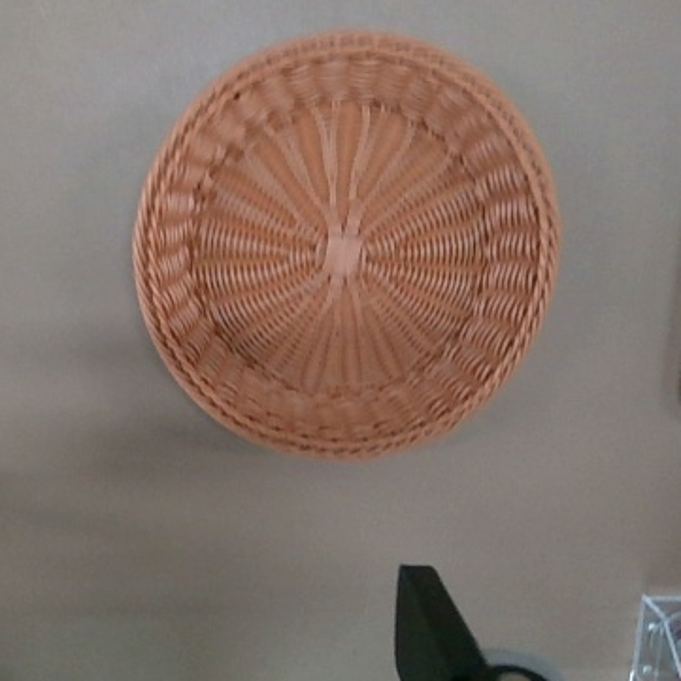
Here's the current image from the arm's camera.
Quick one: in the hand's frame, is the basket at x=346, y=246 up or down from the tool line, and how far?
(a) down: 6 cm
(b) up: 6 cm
b
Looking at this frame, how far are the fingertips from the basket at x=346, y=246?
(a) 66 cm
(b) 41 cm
b
